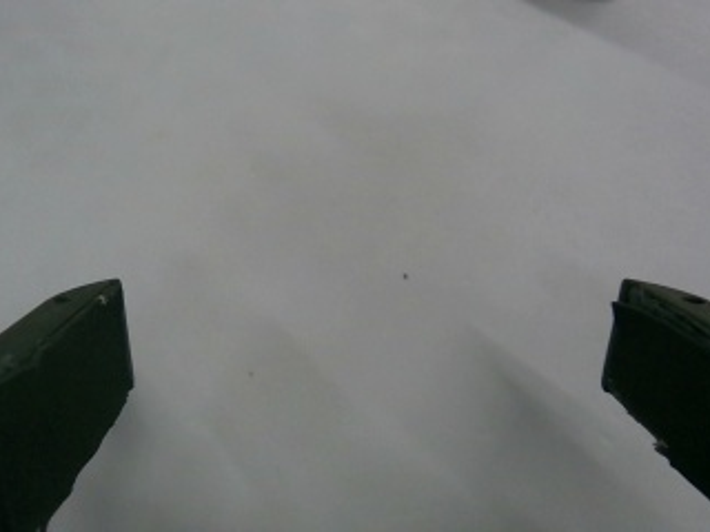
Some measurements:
| distance from camera to the point at (653, 60) | 172 mm |
| which farther the point at (526, 320) vs the point at (604, 174) | The point at (604, 174) |
| camera range to the point at (176, 490) | 103 mm |
| far object the point at (420, 131) vs the point at (218, 362) | The point at (420, 131) |
| Euclidean distance the point at (420, 131) to the point at (604, 174) | 56 mm |
